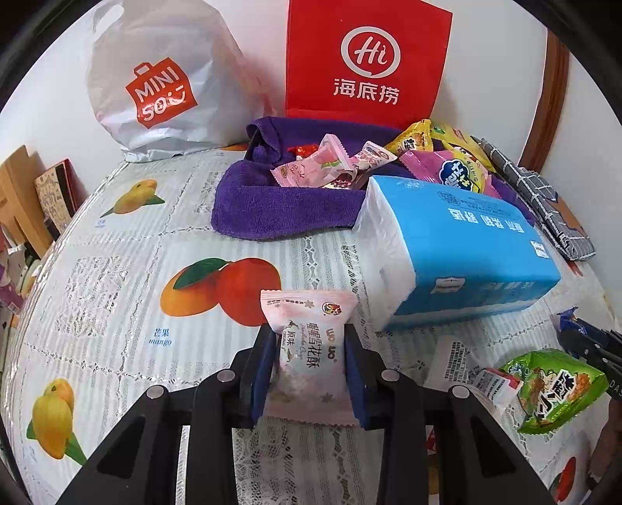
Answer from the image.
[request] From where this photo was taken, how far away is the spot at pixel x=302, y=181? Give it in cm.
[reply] Depth: 19.1cm.
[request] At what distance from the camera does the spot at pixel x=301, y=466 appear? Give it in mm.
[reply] Looks like 85mm.
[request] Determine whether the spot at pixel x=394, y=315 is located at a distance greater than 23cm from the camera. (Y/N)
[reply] N
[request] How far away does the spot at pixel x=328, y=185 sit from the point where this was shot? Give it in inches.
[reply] Somewhere near 7.6in.
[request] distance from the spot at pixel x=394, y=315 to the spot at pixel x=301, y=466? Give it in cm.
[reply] Around 9.0cm, point to point.
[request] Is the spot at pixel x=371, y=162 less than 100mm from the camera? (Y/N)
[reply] N
